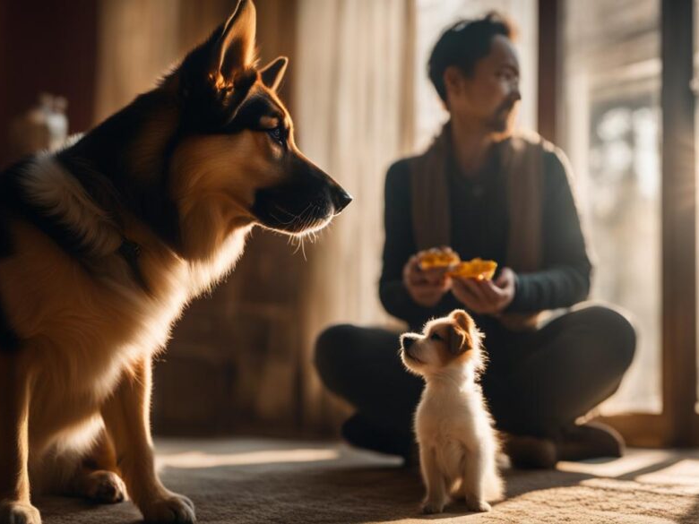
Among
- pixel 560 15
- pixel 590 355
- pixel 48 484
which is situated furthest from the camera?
pixel 560 15

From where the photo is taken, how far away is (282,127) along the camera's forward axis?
4.94 ft

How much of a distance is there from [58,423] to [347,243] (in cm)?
196

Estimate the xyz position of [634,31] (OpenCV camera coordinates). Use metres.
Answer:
(1.13, -0.92, 3.11)

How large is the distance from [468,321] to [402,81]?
188 cm

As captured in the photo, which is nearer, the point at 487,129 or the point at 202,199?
the point at 202,199

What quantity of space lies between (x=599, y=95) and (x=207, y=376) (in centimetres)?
205

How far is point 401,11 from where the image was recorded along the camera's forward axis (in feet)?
10.7

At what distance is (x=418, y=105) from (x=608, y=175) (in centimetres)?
84

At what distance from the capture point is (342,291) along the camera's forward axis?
3289mm

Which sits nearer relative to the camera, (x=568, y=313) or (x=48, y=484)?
(x=48, y=484)

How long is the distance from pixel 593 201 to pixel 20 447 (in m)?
2.51

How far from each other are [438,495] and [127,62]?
2.97 metres

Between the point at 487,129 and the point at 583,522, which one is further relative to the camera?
the point at 487,129

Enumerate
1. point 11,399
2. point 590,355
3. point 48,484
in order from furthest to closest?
point 590,355 > point 48,484 > point 11,399

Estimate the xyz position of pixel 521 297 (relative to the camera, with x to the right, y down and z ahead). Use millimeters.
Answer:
(436, 91, 1983)

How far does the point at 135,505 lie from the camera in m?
1.47

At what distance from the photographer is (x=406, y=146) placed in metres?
3.23

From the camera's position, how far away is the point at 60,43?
404cm

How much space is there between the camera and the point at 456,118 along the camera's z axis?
2.31 metres

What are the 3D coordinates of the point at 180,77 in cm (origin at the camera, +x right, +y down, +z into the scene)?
(-31, -33, 141)

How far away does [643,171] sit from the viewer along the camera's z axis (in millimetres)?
3122

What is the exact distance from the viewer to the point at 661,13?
2963mm
